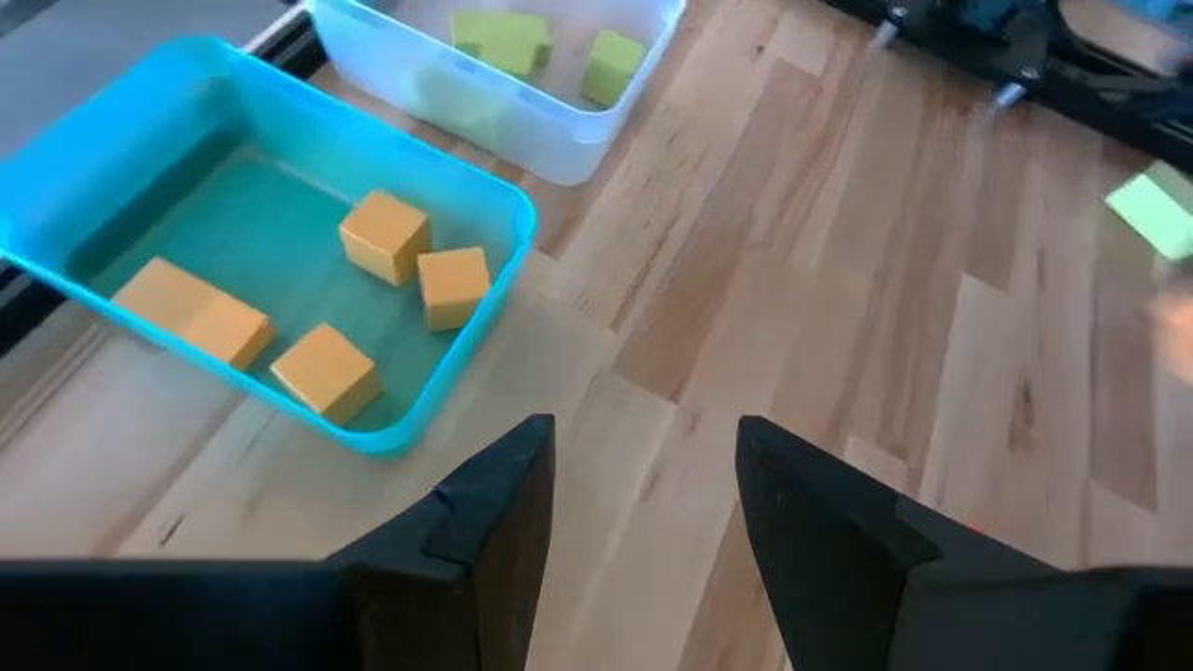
Which one is less deep in the scene, the light green cube @ (616,56) or the light green bar @ (1141,204)? Answer: The light green cube is the nearer one.
What width must the gripper clear to close on the orange block @ (383,226) in centimetres? Answer: Around 3.6 centimetres, I'd say.
